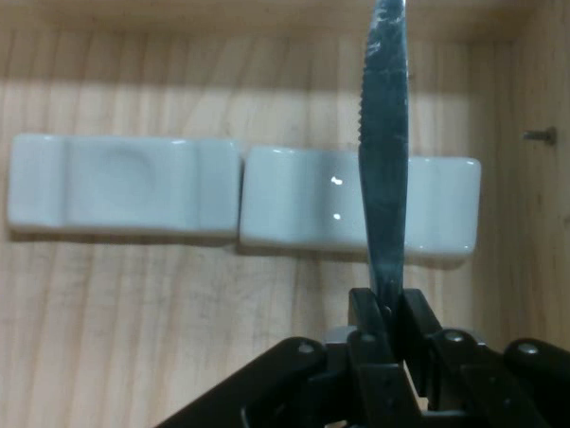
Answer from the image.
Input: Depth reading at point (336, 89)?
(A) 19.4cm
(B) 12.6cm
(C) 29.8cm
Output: C
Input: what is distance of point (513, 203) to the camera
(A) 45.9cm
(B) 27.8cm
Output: B
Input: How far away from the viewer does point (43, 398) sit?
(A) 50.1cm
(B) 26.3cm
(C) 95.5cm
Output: B
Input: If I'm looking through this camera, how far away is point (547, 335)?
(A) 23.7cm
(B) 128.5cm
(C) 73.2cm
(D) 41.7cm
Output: A
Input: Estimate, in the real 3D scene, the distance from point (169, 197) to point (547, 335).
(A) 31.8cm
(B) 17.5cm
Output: B
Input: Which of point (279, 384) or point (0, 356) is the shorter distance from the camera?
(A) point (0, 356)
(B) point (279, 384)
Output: B
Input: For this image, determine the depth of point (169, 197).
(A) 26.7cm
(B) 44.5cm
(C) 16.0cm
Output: A
